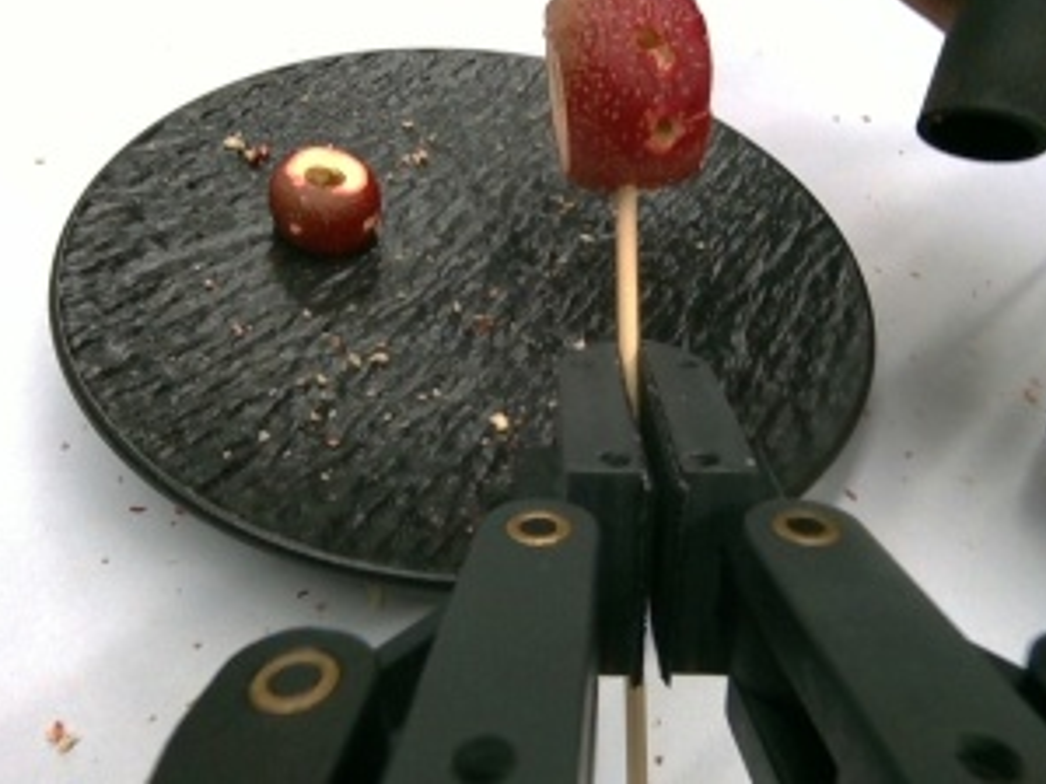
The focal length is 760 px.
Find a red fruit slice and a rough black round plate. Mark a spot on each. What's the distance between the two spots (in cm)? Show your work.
Red fruit slice: at (323, 187), depth ≈ 20.0 cm
Rough black round plate: at (299, 383), depth ≈ 17.4 cm
Offset in the image plane ≈ 5.1 cm
Depth offset = 20.0 - 17.4 = 2.6 cm
Total distance = √(offset in the image plane² + depth offset²) = √(5.1² + 2.6²) = 5.7 cm
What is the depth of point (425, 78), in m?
0.265
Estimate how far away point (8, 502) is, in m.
0.158
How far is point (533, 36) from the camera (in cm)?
34.0
